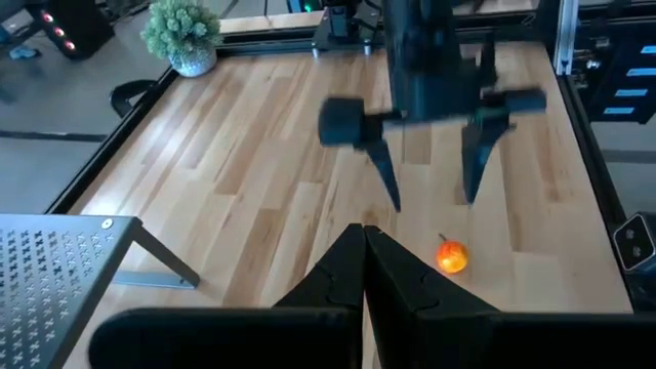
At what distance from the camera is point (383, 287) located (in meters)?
0.075

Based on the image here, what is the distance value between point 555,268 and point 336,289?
0.363 metres

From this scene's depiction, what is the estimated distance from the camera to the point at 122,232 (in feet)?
0.948

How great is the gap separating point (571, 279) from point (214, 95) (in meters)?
0.642

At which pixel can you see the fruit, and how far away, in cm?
(451, 257), 33.9 cm

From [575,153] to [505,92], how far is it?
0.233 m

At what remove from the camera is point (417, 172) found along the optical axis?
449mm

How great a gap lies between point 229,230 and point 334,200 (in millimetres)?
146

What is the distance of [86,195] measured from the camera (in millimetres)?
540

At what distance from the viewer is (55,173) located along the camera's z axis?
6.958 feet

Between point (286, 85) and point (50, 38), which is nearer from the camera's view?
point (286, 85)

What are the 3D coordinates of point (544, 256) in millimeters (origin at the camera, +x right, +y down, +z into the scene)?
(227, 73, 348)

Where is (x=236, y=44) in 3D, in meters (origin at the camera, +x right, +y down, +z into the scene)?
(-0.214, -0.326, 0.752)

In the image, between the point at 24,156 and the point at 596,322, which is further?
the point at 24,156

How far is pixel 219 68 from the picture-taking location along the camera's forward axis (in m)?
0.731

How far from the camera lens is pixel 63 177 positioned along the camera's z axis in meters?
2.085

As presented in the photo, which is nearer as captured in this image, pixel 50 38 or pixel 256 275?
pixel 256 275

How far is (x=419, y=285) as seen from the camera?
0.217 feet
